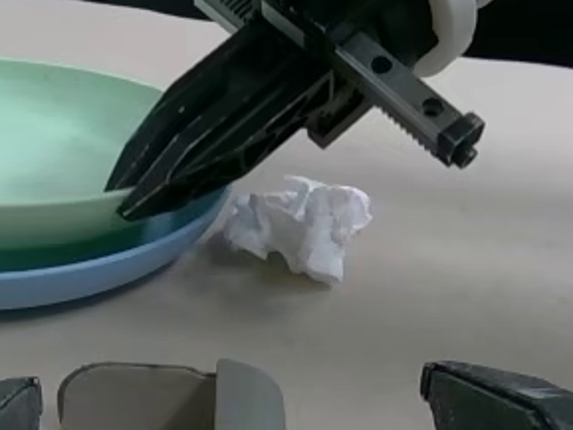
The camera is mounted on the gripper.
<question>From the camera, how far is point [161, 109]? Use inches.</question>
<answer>About 10.0 in</answer>
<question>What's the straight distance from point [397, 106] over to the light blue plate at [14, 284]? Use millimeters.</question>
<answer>About 118 mm</answer>
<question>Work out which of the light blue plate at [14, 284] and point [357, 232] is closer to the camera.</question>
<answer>The light blue plate at [14, 284]</answer>
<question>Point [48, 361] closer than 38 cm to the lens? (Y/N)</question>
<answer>Y</answer>
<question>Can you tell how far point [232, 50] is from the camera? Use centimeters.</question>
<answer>About 24.8 cm</answer>
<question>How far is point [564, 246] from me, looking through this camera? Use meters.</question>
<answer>About 0.327 m</answer>
